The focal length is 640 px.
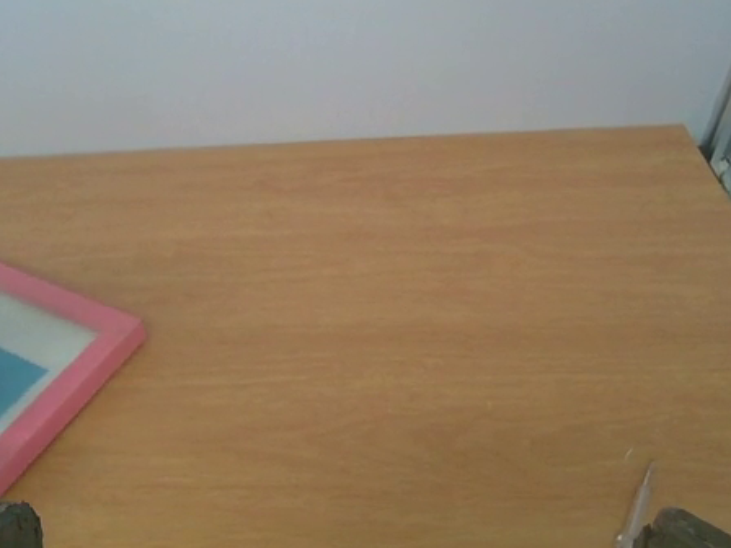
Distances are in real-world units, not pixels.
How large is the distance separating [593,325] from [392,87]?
0.306 meters

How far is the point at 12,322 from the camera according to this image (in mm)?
496

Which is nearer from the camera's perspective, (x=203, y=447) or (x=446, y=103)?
(x=203, y=447)

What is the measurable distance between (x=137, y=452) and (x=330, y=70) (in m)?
0.396

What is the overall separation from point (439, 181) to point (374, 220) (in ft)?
0.271

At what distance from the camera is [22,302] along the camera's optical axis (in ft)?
1.680

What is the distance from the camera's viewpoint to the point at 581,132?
0.664 m

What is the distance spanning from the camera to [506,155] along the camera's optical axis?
0.641 m

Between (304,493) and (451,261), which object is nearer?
(304,493)

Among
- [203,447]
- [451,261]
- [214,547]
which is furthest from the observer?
[451,261]

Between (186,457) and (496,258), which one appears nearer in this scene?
(186,457)

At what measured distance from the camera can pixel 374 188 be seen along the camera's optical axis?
2.007 feet

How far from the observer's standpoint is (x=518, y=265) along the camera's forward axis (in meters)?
0.528

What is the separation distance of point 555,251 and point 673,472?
205 millimetres

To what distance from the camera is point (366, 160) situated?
2.120 ft

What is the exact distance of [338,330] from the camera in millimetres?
485

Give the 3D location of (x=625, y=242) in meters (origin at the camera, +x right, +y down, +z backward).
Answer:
(0.215, -0.026, -0.542)

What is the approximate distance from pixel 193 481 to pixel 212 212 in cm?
27.7

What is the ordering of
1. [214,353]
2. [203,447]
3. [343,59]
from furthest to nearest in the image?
[343,59] > [214,353] > [203,447]

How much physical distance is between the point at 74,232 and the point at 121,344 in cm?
17.4

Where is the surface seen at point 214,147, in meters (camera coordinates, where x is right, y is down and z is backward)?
(-0.159, -0.133, -0.678)

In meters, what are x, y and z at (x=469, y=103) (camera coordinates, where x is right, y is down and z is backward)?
(0.102, -0.168, -0.652)

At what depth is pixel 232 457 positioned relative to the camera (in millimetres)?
408
